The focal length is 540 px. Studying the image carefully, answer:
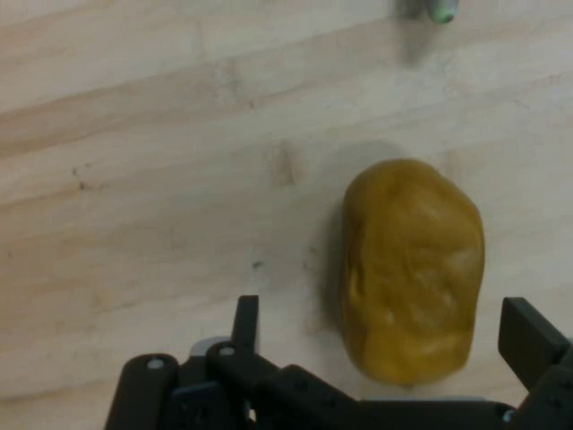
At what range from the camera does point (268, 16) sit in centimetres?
26.6

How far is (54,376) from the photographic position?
26.1 centimetres

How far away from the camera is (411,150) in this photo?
255 millimetres

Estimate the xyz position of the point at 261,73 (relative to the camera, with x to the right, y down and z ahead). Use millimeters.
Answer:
(-12, -69, 264)

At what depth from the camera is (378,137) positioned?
0.843 ft

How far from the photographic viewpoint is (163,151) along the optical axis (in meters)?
0.265

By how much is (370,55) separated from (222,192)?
3.79 inches

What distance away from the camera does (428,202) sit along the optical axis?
0.207 meters

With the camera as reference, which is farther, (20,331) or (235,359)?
(20,331)

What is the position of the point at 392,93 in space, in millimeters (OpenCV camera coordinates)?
(50, -57, 258)

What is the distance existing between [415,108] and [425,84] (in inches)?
0.49

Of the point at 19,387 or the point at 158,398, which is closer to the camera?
the point at 158,398

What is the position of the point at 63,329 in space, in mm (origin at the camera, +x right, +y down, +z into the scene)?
(-108, 55, 262)

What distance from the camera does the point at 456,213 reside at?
0.678ft

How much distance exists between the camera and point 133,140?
26.7 cm

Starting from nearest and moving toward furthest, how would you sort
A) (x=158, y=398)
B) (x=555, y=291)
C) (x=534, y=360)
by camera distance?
(x=158, y=398)
(x=534, y=360)
(x=555, y=291)

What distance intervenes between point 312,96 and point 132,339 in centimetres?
14.5

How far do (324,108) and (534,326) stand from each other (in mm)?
148

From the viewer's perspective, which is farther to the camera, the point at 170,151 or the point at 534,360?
the point at 170,151

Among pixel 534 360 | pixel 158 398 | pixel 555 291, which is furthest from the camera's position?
pixel 555 291

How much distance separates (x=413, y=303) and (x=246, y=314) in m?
0.076

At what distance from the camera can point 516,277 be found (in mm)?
247

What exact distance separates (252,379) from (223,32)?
19.6 cm
